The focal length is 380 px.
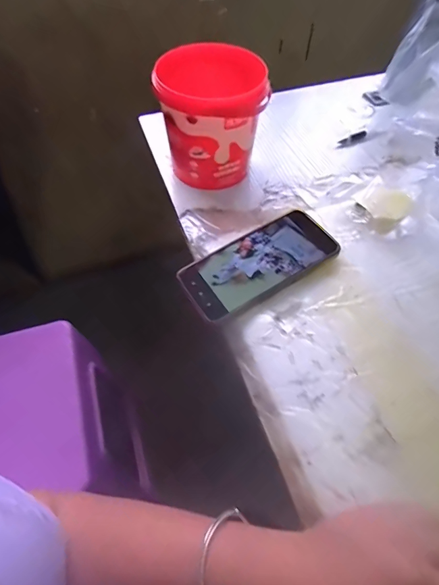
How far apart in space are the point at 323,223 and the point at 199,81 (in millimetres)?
255

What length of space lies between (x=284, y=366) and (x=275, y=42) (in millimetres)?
866

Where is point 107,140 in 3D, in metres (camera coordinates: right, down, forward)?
(-0.303, -0.409, 1.036)

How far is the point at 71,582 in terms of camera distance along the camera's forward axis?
259mm

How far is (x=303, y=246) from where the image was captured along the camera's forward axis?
1.334ft

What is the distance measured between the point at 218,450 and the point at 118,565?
0.631 metres

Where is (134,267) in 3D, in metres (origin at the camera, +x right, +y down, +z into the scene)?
(-0.288, -0.085, 1.296)

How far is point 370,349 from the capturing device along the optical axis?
0.350m

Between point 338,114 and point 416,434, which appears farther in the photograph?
point 338,114

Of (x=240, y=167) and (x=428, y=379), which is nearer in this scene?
(x=428, y=379)

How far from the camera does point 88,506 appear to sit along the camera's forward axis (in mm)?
296

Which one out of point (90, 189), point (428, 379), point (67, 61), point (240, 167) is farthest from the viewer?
point (90, 189)

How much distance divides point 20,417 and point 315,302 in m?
0.464

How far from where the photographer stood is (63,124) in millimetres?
941

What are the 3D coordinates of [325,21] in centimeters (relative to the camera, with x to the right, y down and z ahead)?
(25.2, -64.0, 90.9)

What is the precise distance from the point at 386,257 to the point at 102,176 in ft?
3.026

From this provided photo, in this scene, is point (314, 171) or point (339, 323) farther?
point (314, 171)

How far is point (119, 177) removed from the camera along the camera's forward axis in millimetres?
1136

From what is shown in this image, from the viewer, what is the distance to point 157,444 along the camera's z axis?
87.3 cm

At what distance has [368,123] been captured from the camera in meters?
0.602

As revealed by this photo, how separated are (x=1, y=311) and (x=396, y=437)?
109.1cm

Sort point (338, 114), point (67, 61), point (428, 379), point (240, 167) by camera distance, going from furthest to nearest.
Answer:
point (67, 61) → point (338, 114) → point (240, 167) → point (428, 379)

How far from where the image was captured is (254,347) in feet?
1.177
